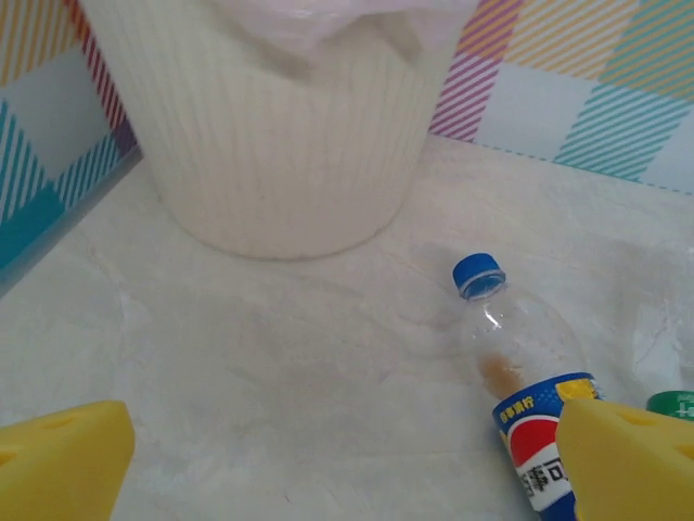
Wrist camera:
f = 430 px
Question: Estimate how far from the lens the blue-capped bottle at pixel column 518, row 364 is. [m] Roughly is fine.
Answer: 0.25 m.

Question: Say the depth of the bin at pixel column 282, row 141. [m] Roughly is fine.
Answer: 0.23 m.

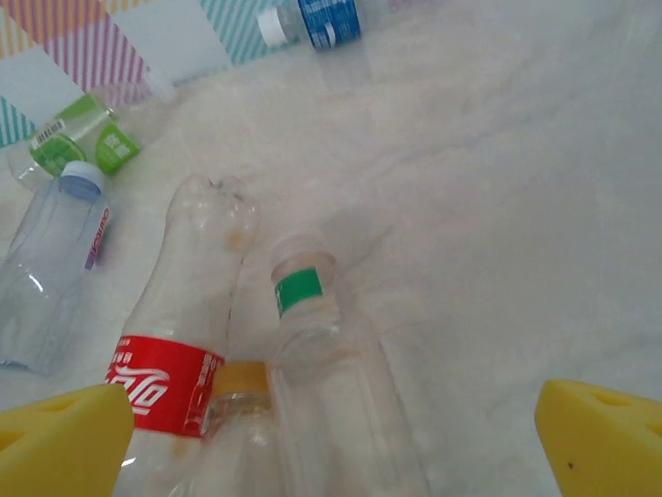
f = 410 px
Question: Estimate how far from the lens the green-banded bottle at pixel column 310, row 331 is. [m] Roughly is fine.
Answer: 0.21 m.

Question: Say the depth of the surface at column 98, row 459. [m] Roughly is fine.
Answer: 0.08 m.

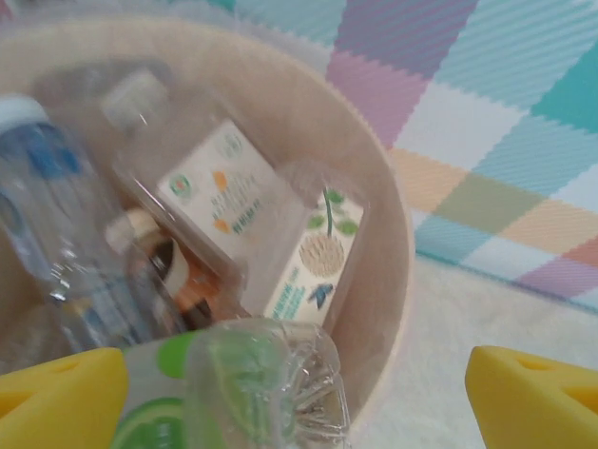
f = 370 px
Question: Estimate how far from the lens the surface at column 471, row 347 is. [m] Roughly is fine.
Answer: 0.48 m.

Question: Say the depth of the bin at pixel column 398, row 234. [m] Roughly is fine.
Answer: 0.19 m.

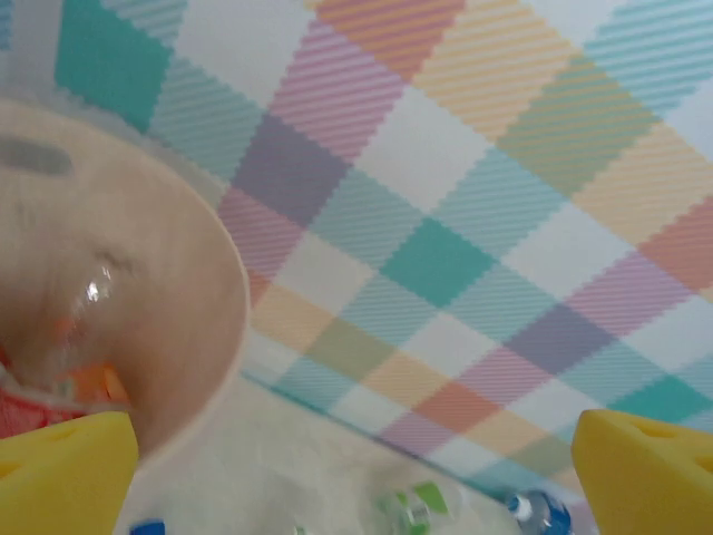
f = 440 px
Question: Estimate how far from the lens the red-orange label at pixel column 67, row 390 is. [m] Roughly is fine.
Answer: 0.36 m.

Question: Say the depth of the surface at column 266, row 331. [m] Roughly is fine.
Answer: 0.55 m.

